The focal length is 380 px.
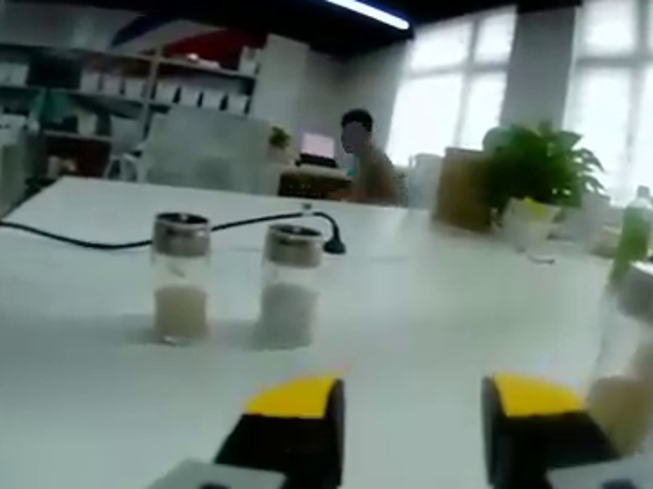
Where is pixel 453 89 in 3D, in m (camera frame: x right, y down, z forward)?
(1.259, -1.596, 3.477)

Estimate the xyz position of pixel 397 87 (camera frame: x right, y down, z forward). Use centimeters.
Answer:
(82.0, -192.2, 429.0)

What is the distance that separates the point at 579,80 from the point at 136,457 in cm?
314.3

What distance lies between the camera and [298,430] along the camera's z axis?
88mm

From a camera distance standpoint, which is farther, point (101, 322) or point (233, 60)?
point (233, 60)

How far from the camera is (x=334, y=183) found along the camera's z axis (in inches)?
109.95

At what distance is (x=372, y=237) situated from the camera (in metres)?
0.793

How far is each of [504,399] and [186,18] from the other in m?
5.544

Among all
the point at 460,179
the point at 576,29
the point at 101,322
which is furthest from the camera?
the point at 576,29

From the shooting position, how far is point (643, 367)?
14.3cm

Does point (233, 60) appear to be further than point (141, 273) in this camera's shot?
Yes

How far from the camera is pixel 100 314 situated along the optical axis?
28.1 centimetres

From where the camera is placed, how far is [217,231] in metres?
0.622

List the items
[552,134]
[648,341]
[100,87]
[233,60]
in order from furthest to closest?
[233,60], [100,87], [552,134], [648,341]

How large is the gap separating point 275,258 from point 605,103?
2824 millimetres

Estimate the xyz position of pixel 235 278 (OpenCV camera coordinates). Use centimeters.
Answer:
(-10.7, 4.0, 43.2)

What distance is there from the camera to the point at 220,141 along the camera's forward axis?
5.059 ft

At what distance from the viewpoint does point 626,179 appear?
1908 millimetres

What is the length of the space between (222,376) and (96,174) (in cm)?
499.6

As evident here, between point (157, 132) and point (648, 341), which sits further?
point (157, 132)

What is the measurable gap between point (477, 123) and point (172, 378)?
11.636 feet

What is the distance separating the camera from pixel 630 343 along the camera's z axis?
15.1 centimetres

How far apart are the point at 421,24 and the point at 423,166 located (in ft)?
11.536
